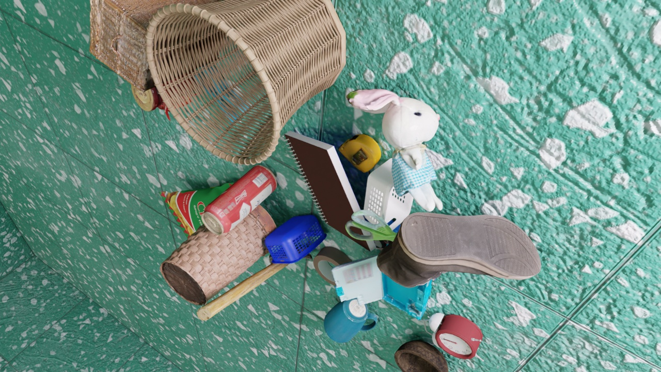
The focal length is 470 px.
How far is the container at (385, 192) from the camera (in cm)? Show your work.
Edges: (371, 172), (399, 224)
True size ≈ 9.9 cm
Size in pixels = √((399 - 371)² + (224 - 172)²) = 59 px
Depth = focal length · true size / size in pixels = 470 · 9.9 / 59 = 78.9 cm
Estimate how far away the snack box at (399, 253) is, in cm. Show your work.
Edges: (411, 214), (411, 287)
True size ≈ 13.0 cm
Size in pixels = 287 - 214 = 73 px
Depth = focal length · true size / size in pixels = 470 · 13.0 / 73 = 83.7 cm
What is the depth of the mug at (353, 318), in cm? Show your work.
Edges: (330, 338), (375, 314)
True size ≈ 11.9 cm
Size in pixels = √((375 - 330)² + (338 - 314)²) = 51 px
Depth = focal length · true size / size in pixels = 470 · 11.9 / 51 = 109.7 cm
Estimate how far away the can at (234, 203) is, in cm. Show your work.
Edges: (207, 228), (272, 172)
True size ≈ 17.4 cm
Size in pixels = √((272 - 207)² + (228 - 172)²) = 86 px
Depth = focal length · true size / size in pixels = 470 · 17.4 / 86 = 95.1 cm
